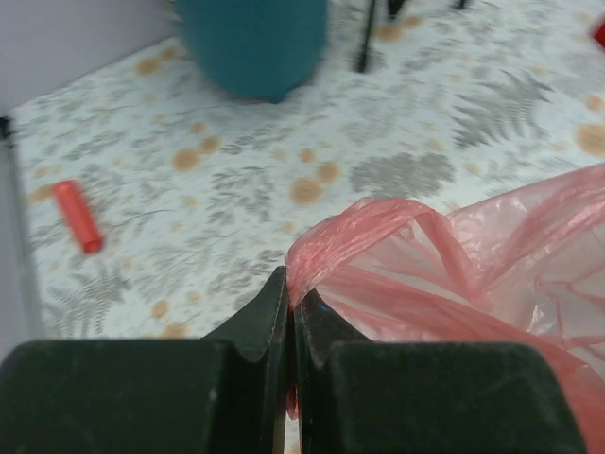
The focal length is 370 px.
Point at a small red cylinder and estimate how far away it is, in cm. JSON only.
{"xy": [77, 213], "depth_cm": 49.8}
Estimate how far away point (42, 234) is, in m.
0.521
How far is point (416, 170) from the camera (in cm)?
47.4
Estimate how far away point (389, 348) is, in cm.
3.3
